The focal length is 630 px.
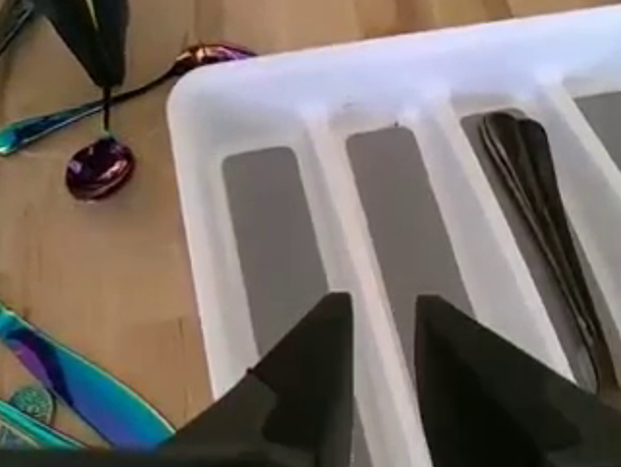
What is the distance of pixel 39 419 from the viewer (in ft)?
0.824

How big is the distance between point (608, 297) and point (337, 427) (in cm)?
24.0

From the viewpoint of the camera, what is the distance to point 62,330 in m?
0.267

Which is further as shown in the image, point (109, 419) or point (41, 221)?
point (41, 221)

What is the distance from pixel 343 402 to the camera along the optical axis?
7.4cm

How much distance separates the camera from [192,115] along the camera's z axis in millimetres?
264

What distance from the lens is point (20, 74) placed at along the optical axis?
32.0 cm

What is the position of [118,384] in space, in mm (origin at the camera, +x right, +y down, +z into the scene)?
(-77, 61, 258)

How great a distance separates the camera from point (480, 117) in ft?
1.009

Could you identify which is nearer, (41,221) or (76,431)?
(76,431)

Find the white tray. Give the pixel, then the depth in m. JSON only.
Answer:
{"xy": [293, 62], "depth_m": 0.271}

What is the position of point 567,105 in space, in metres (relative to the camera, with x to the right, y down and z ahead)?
(0.127, -0.063, 0.305)

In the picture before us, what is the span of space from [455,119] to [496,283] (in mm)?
86

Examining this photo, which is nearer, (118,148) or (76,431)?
(76,431)

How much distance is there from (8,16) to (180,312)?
0.193 m

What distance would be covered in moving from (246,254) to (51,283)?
85 millimetres

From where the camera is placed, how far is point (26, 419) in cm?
24.8

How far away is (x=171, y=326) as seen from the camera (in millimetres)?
269
